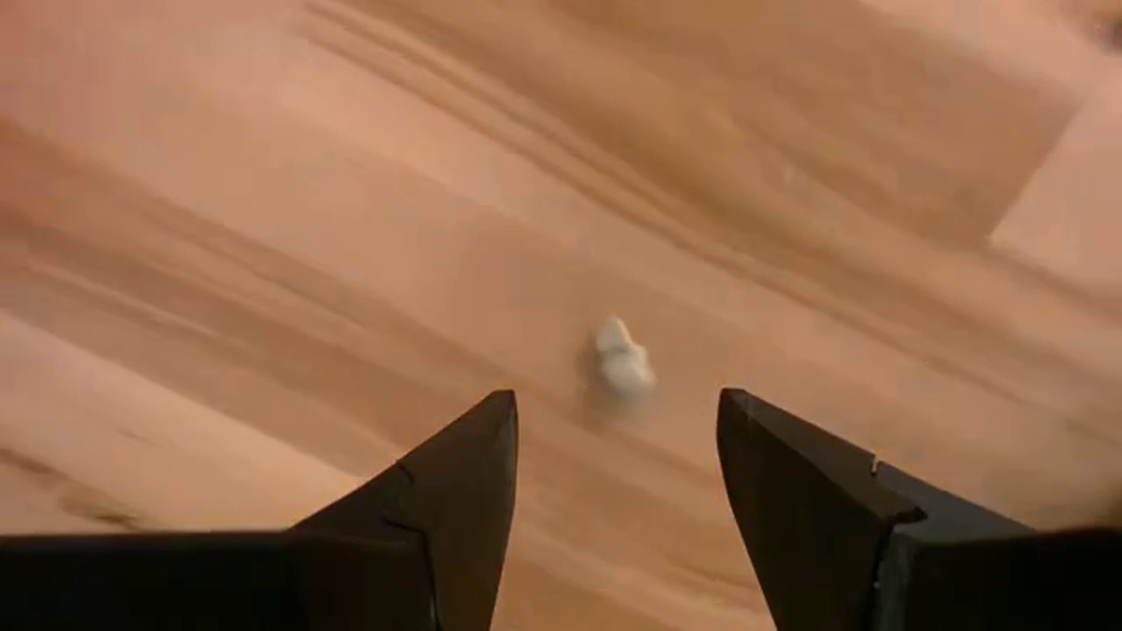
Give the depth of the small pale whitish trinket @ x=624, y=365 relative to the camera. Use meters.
Approximately 0.145 m.
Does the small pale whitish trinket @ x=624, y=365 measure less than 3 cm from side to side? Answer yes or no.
Yes.
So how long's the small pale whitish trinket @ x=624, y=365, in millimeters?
Approximately 21 mm.
